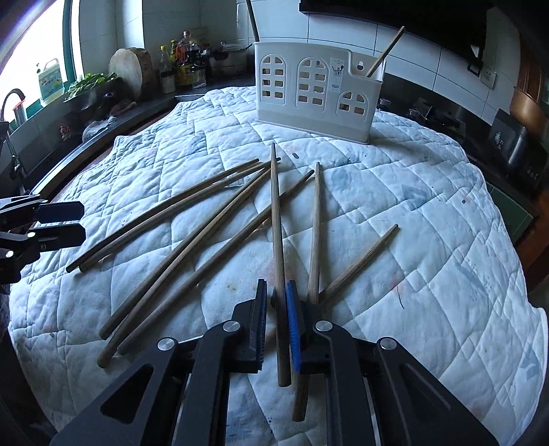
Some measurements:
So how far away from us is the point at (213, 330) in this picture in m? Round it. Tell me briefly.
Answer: About 0.07 m.
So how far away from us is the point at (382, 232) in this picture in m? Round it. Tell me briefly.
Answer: About 0.17 m.
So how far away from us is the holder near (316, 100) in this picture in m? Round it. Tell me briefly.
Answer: About 0.26 m.
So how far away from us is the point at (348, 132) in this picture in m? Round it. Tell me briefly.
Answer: About 0.28 m.
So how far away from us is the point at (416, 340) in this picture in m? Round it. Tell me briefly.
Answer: About 0.11 m.
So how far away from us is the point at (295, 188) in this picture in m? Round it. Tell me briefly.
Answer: About 0.20 m.
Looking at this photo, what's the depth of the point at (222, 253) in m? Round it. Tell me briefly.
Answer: Somewhere near 0.15 m.
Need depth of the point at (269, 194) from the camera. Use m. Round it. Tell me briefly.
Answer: Roughly 0.20 m.
